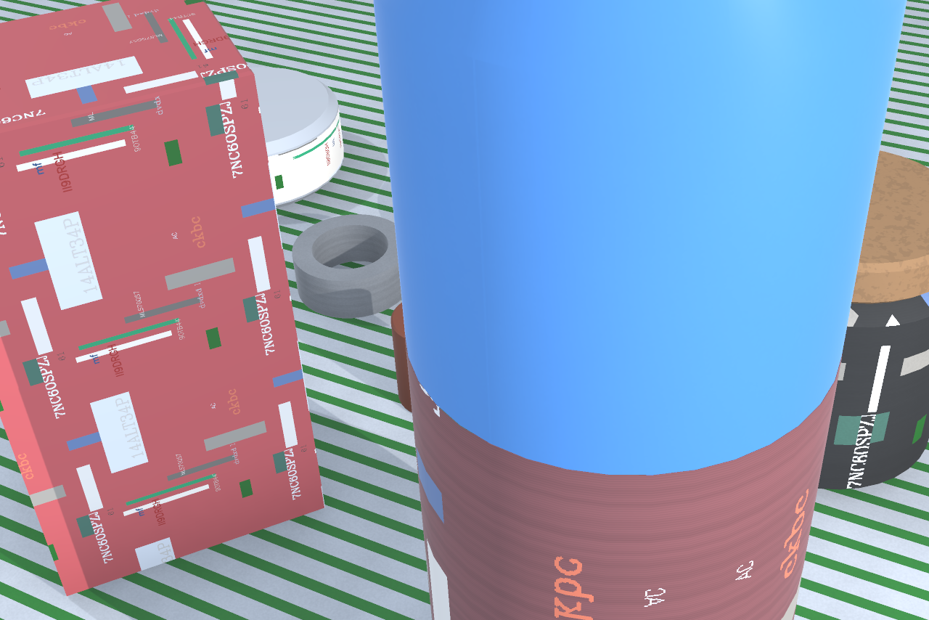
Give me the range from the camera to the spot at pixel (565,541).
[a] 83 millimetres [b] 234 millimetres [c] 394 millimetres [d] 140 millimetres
[b]
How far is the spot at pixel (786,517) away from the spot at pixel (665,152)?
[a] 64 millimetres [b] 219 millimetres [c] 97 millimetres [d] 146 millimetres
[c]
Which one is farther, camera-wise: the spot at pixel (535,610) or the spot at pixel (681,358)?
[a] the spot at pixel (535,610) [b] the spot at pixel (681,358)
[a]
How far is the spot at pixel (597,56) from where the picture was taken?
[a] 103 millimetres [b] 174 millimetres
[b]
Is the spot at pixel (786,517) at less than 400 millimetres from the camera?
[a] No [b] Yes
[b]
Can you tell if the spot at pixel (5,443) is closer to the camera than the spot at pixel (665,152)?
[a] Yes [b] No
[b]
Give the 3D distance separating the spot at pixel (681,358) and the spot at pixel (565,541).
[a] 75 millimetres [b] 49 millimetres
[b]
